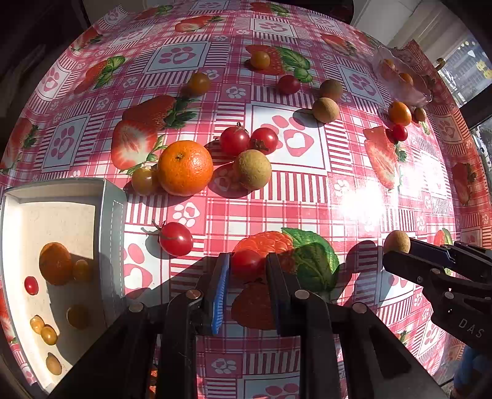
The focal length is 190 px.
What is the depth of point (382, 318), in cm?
13.2
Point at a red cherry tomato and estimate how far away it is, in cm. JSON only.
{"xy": [246, 263], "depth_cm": 12.3}
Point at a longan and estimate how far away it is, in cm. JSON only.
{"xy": [252, 169], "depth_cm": 12.2}
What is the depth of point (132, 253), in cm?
12.6
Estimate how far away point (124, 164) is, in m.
0.138
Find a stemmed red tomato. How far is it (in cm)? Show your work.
Location: (176, 238)
Edges: (170, 222), (180, 256)
Apparent size = √((180 − 170)² + (256 − 222)²) = 35 px
Physical size ≈ 2.3 cm
Depth = focal length × physical size ÷ apparent size = 190 × 2.3 ÷ 35 = 12.5 cm
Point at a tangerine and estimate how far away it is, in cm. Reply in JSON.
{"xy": [185, 167], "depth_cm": 11.0}
